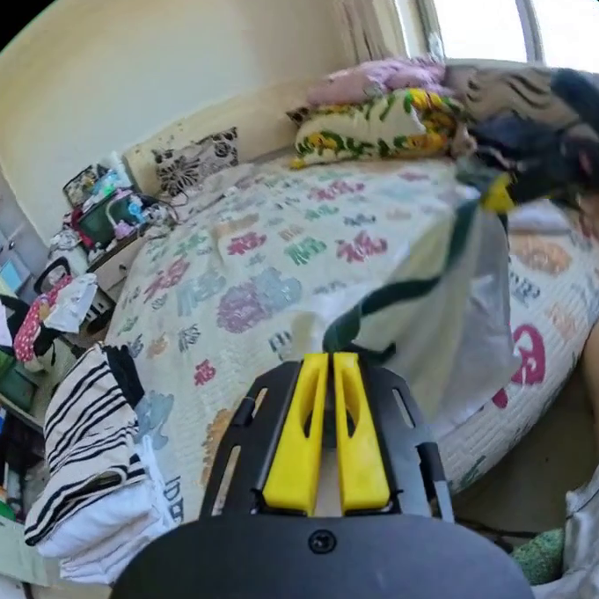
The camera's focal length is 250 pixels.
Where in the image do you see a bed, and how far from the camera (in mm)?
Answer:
(273,269), 768 millimeters
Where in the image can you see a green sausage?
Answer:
The camera can't see the green sausage from here.
